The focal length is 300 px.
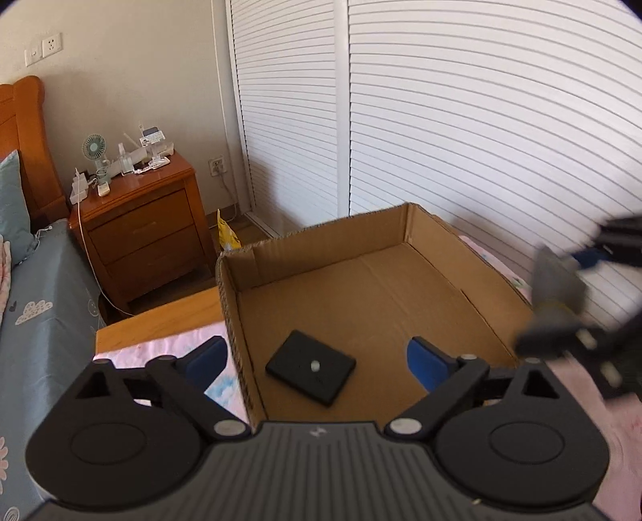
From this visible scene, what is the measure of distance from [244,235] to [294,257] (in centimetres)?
115.0

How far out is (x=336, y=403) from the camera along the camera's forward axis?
0.235 meters

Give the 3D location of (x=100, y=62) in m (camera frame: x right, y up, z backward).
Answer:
(-0.854, 0.816, -0.719)

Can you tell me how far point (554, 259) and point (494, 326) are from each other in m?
0.153

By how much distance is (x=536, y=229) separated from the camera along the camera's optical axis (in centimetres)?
40.4

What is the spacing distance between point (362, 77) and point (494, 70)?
0.309m

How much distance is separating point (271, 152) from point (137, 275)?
2.305 ft

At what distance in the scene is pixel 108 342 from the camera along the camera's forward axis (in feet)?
0.988

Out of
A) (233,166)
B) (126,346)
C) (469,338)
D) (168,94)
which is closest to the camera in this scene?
(469,338)

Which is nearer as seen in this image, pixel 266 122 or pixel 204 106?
pixel 266 122

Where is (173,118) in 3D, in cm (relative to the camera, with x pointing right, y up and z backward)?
(-62.7, 65.8, -107.2)

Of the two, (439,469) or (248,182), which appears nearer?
(439,469)

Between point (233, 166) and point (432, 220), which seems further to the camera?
point (233, 166)

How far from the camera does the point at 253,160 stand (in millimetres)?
1286

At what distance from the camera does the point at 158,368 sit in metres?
0.084

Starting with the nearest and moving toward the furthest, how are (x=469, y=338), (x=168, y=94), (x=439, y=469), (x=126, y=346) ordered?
(x=439, y=469) → (x=469, y=338) → (x=126, y=346) → (x=168, y=94)

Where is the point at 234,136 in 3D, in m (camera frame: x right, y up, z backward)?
(-0.391, 0.629, -1.285)

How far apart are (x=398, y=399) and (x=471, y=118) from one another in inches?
18.01

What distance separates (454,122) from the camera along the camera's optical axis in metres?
0.447

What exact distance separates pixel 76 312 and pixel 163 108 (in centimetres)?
91.2

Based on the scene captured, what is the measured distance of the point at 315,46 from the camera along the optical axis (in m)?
0.628

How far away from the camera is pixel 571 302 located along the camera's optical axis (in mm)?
122

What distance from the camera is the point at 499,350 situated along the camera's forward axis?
0.835ft
